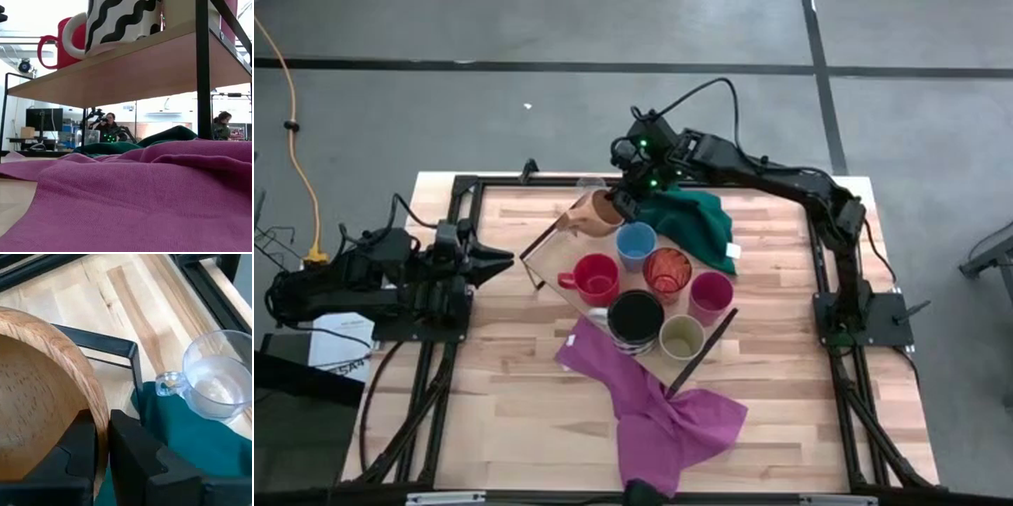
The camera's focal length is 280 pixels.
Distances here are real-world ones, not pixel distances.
the spot at (x=237, y=288) to the spot at (x=121, y=390) straight line:
130.5 cm
the spot at (x=42, y=382) depth from viewpoint:
11.8 cm
the spot at (x=237, y=288) range from camera:
145.7 cm
estimated depth of the spot at (x=119, y=405):
34.9 cm
more remote of the spot at (x=121, y=390) and the spot at (x=48, y=341):
the spot at (x=121, y=390)
the spot at (x=125, y=441) camera depth:
7.8 cm
camera depth of the spot at (x=100, y=421):
9.2 cm
distance the spot at (x=48, y=341) to the spot at (x=42, y=382):
3.9 cm
